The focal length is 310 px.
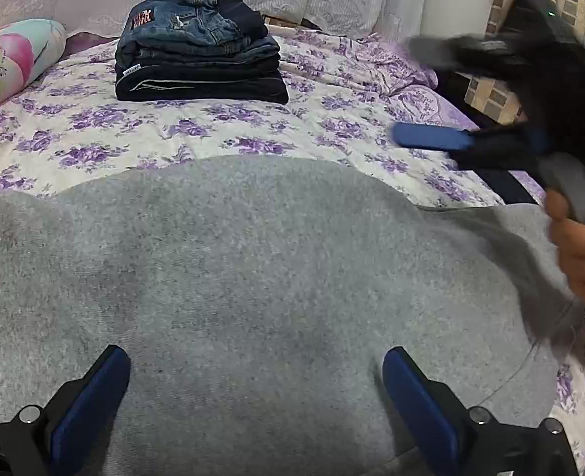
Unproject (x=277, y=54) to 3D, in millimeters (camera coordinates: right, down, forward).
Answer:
(-15, -283, 416)

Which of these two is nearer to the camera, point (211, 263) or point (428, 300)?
point (211, 263)

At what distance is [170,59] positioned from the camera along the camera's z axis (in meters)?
0.338

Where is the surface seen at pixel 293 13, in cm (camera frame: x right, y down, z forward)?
(2.3, -57.7, 64.0)

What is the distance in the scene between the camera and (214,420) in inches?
3.57

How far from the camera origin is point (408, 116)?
62.1cm

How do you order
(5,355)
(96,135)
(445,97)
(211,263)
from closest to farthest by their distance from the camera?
(5,355) → (211,263) → (96,135) → (445,97)

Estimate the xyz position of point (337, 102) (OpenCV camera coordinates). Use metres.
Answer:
(0.087, -0.249, 0.526)

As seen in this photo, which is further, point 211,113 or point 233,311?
point 211,113

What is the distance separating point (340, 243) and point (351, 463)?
100 mm

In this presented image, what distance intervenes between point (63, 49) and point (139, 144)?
0.541 m

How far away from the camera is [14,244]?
0.081 m

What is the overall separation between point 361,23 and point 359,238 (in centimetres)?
86.9

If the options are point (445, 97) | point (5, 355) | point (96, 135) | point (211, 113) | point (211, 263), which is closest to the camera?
point (5, 355)

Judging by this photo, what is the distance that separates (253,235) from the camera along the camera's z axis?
13.6 centimetres

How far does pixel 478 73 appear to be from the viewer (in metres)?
0.109

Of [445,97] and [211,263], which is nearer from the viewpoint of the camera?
[211,263]

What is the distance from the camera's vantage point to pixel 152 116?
11.74 inches

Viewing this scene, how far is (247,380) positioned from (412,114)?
0.709m

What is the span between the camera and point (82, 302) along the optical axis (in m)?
0.094

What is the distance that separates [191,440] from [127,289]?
6.2 cm

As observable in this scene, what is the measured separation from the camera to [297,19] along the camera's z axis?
65.9cm

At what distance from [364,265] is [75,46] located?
80.6 centimetres
